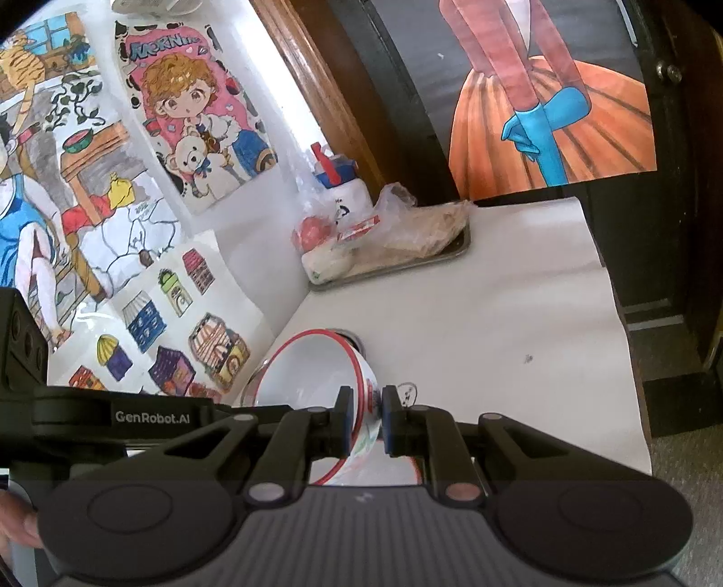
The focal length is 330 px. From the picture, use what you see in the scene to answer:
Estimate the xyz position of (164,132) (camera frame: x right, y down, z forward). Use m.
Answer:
(-0.302, -0.275, 0.383)

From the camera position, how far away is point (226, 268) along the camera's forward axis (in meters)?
0.484

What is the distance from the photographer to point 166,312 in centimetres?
38.7

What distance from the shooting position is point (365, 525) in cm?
4.7

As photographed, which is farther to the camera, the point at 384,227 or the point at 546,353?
the point at 384,227

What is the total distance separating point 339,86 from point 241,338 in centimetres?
52.0

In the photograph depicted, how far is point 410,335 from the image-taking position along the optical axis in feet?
1.362

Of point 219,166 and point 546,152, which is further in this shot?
point 546,152

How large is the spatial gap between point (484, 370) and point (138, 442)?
30.2 cm

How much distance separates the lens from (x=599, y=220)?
755 mm

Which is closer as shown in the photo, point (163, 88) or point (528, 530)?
point (528, 530)

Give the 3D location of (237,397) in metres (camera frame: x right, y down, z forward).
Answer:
(-0.189, 0.123, 0.462)

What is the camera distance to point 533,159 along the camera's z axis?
0.718 meters

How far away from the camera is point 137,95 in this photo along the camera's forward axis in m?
0.330

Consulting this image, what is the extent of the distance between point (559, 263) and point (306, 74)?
1.906ft

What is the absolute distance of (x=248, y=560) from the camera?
0.037 metres

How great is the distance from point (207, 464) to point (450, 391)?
28.8cm

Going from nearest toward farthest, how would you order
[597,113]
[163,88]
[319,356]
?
[319,356]
[163,88]
[597,113]

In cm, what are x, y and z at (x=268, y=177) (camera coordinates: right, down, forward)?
(-18.3, -25.9, 57.8)

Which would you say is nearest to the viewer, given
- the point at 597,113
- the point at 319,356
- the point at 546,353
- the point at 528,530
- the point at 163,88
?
the point at 528,530

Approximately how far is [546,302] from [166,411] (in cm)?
37.6

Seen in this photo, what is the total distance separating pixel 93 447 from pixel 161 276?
337mm

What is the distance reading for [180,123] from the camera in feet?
1.342
